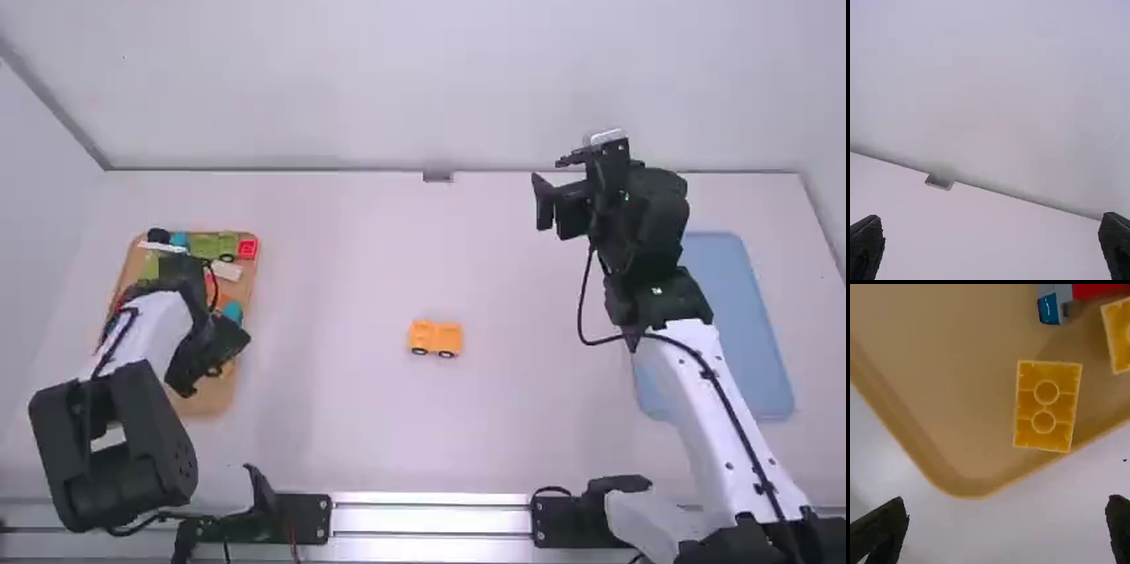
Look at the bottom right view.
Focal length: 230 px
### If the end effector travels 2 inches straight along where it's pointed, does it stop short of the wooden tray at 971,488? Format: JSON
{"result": true}

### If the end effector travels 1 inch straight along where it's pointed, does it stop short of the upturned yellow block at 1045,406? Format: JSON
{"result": true}

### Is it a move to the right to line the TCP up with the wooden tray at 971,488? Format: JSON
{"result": false}

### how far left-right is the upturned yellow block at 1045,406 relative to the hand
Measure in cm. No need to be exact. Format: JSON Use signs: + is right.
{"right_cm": 2}

